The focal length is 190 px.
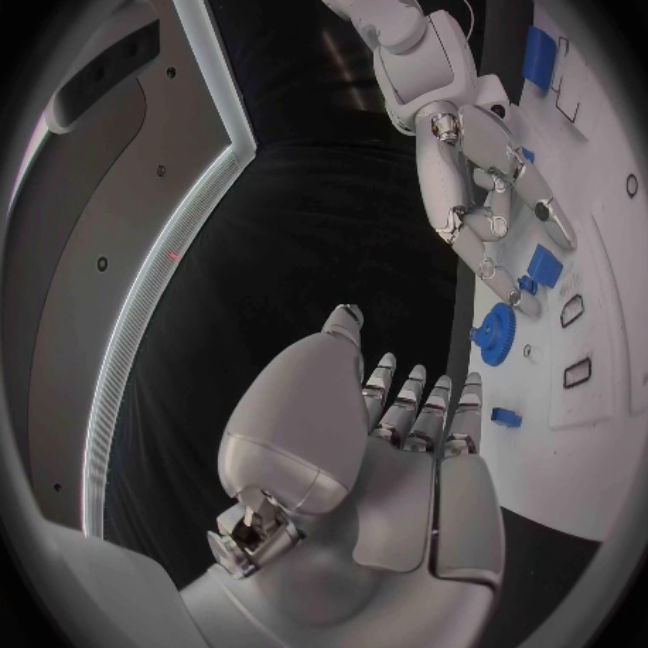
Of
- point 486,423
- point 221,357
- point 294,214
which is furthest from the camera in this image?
point 294,214

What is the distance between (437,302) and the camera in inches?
25.61

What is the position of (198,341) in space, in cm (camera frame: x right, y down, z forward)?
(-62.5, 7.2, 85.8)

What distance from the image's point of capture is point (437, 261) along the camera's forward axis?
704 millimetres

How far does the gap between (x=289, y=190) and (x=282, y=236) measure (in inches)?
12.91

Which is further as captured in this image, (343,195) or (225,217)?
(225,217)

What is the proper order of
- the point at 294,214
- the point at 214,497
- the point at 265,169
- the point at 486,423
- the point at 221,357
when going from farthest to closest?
the point at 265,169
the point at 294,214
the point at 221,357
the point at 214,497
the point at 486,423

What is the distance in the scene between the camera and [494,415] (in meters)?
0.11

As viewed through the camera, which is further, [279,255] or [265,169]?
[265,169]

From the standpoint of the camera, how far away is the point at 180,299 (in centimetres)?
100.1

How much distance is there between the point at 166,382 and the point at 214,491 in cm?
54.5

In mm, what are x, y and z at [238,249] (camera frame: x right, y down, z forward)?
(-477, -328, 995)

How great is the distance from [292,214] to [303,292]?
42.2 centimetres

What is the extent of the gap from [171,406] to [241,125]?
64.70 inches

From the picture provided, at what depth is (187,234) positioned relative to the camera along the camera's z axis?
1.14 m

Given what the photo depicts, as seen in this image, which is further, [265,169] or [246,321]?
[265,169]

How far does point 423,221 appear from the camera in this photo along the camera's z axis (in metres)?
0.79

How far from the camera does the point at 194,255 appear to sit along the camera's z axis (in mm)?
1107

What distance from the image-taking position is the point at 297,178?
1098 millimetres

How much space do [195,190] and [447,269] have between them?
158.8cm

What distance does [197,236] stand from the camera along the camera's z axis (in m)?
1.18

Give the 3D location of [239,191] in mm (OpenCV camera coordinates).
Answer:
(-624, -772, 1229)

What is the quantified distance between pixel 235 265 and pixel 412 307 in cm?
86.9
